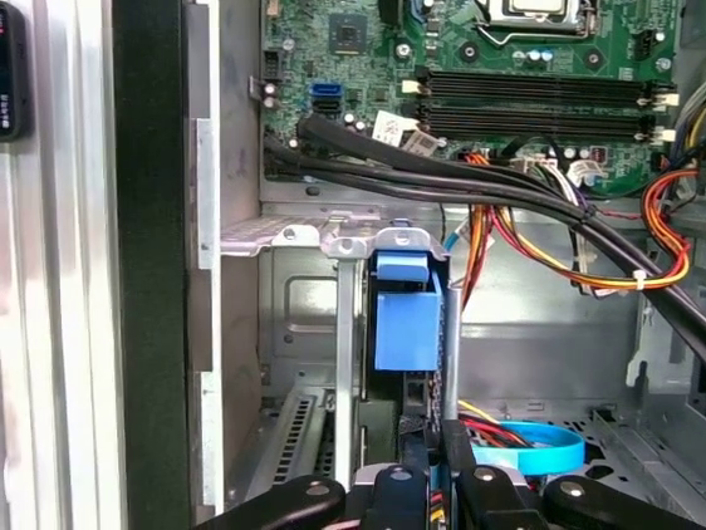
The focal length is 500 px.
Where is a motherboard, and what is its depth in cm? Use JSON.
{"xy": [442, 40], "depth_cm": 29.2}
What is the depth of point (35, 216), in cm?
31.0
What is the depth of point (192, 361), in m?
0.149
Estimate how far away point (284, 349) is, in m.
0.321
